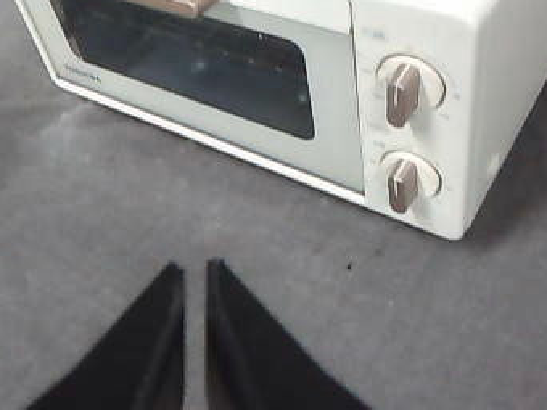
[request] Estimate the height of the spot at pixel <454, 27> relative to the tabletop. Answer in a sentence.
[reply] It's 7.8 inches up.
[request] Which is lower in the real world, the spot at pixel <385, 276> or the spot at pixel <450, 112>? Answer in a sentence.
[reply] The spot at pixel <385, 276> is lower.
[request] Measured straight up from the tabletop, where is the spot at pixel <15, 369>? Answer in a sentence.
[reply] Its height is 0.0 inches.
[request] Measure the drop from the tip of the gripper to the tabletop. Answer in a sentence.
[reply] I'd estimate 12.9 inches.
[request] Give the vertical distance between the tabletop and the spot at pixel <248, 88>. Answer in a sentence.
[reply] Its height is 3.8 inches.
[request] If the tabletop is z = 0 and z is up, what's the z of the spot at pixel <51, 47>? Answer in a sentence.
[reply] Its height is 2.5 inches.
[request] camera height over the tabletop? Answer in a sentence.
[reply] It's 17.0 inches up.
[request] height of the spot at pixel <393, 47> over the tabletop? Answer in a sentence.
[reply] Its height is 6.9 inches.
